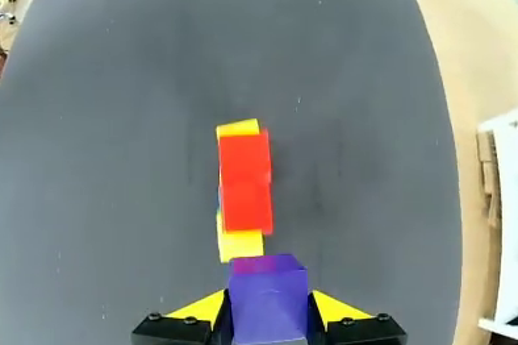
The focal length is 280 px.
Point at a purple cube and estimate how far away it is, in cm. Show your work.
Pixel: (268, 285)
Edge pixels: (231, 302), (306, 295)
Span in the image = sqrt((306 - 231)**2 + (302 - 295)**2) = 75 px
True span ~ 3.0 cm
Depth = focal length * true span / span in the image = 280 * 3.0 / 75 = 11.2 cm
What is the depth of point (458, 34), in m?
1.30
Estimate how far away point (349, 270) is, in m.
0.29
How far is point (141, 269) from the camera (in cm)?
25.2
